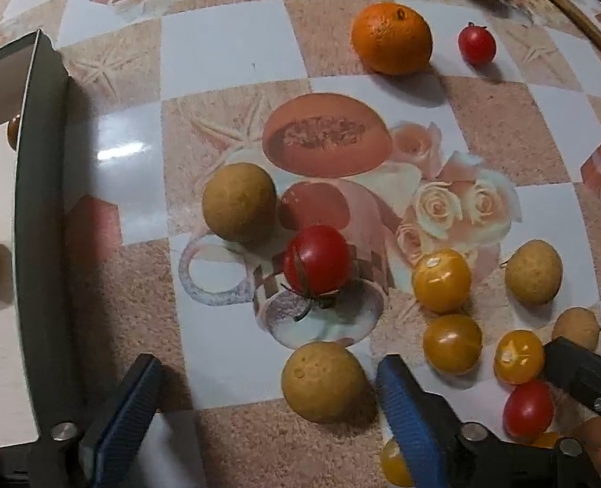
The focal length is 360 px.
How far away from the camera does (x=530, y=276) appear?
11.5 centimetres

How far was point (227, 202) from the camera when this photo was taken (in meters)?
0.11

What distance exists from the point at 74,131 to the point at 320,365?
0.468ft

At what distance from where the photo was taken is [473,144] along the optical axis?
0.487 ft

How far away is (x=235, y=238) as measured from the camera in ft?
0.38

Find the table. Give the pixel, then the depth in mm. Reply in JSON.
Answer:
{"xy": [207, 23], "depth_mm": 155}

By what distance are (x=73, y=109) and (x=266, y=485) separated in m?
0.18

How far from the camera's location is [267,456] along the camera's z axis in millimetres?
110

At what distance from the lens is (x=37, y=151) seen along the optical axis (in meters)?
0.11

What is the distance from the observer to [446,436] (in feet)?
0.24

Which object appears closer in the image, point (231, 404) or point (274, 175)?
point (231, 404)

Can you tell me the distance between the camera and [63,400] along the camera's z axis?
0.302 feet

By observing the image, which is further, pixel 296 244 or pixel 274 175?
pixel 274 175

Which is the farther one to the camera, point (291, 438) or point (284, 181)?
point (284, 181)

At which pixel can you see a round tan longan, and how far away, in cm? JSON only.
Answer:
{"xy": [323, 380], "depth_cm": 10.0}

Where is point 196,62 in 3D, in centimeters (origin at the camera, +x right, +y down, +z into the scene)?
(-4.6, -8.6, 14.7)

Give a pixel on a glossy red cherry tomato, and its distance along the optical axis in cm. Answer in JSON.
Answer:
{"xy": [316, 259], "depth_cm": 11.0}

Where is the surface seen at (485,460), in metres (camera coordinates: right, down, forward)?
(0.042, 0.047, 0.062)

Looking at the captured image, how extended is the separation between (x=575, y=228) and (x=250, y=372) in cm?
16.9

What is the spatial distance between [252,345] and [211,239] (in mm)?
41
